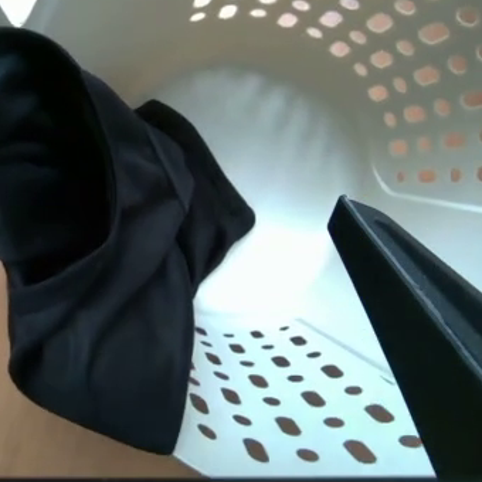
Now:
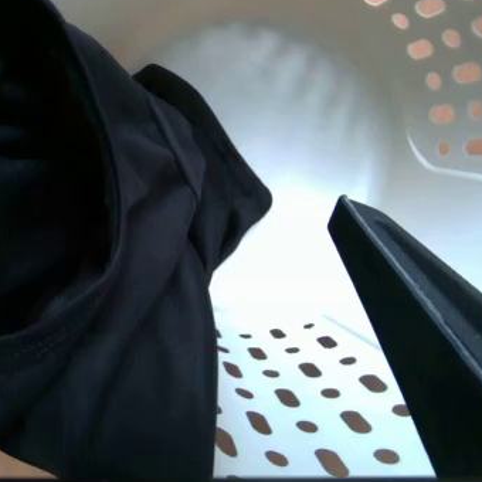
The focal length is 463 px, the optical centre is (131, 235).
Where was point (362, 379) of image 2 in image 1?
[324, 369]
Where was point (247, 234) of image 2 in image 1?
[233, 248]
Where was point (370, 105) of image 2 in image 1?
[341, 140]
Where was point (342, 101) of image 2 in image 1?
[317, 135]
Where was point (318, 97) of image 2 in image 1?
[296, 131]
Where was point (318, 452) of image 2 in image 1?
[279, 419]
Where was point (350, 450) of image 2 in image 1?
[306, 418]
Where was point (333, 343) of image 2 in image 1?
[304, 342]
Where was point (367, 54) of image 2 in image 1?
[337, 96]
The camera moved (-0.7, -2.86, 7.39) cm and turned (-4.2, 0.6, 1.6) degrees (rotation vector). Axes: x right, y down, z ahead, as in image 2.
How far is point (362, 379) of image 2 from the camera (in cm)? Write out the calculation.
Same point in image 1: (324, 369)
Lens distortion: small
With the camera's turn undone = (324, 369) rotated by (4.2, -0.6, -1.6) degrees = (318, 327)
Parallax in y = 327 - 379 = -52 px
Pixels from centre = 327 - 235 = 92 px
Depth = (focal length · move down - pixels from centre · move ahead) / parallax = (463 · (-2.86) - 92 · 7.39) / (-52) = (-1324.18 - 679.88) / (-52) = -2004.06 / (-52) = 38.5 cm
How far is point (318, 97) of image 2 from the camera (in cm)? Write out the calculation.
Same point in image 1: (296, 131)
Lens distortion: small
With the camera's turn undone = (296, 131) rotated by (4.2, -0.6, -1.6) degrees = (290, 91)
Parallax in x = 290 - 318 = -28 px
Pixels from centre = 290 - 131 = 159 px
Depth = (focal length · move right - pixels from centre · move ahead) / parallax = (463 · (-0.7) - 159 · 7.39) / (-28) = (-324.1 - 1175.01) / (-28) = -1499.11 / (-28) = 53.5 cm
